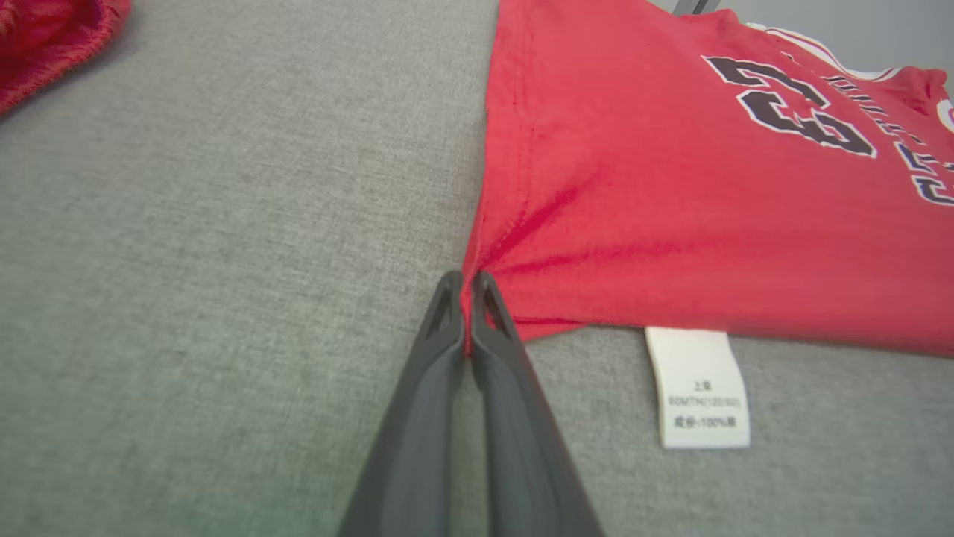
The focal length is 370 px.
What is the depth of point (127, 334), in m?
0.09
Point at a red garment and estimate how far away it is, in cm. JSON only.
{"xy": [710, 198], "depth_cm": 14.0}
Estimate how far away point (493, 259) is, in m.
0.11
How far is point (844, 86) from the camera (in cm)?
23.2
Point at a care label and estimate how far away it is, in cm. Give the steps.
Pixel: (700, 388)
Edges: (690, 330), (708, 447)
Size in the image = √((708 - 690)² + (447 - 330)²) = 118 px
Real size ≈ 3.2 cm
Distance from the camera = focal length × real size / size in the image = 370 × 3.2 / 118 = 10.0 cm
